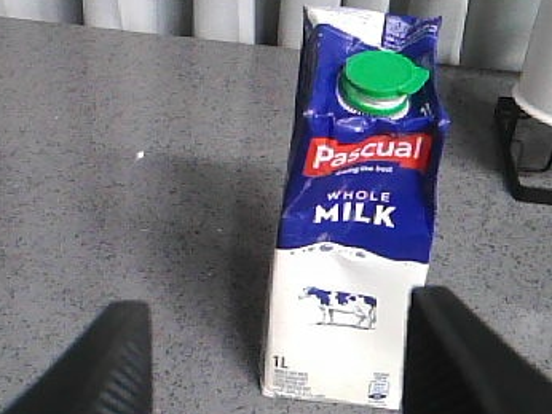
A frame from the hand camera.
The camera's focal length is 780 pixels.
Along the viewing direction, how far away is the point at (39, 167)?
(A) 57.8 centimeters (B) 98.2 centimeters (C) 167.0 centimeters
A

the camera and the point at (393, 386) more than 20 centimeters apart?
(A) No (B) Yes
B

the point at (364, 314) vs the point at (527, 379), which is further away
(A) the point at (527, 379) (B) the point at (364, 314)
B

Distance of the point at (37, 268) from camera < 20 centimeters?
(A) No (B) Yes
A

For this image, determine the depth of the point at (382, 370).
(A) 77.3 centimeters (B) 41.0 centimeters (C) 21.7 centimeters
B

